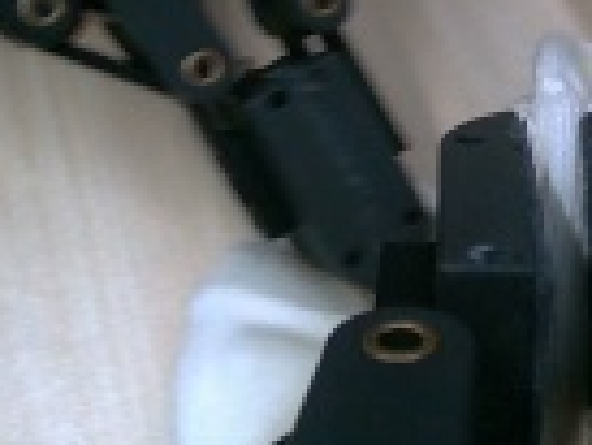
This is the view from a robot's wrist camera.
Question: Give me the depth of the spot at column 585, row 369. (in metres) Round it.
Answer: Estimated at 0.08 m.

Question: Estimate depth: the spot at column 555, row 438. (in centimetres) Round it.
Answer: It's 8 cm away.

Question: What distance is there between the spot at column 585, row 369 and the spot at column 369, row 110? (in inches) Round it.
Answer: I get 3 in.

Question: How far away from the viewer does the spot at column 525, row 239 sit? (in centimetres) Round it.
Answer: Looks like 7 cm.

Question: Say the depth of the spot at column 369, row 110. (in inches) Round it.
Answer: Somewhere near 6 in.

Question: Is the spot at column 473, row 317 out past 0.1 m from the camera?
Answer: No

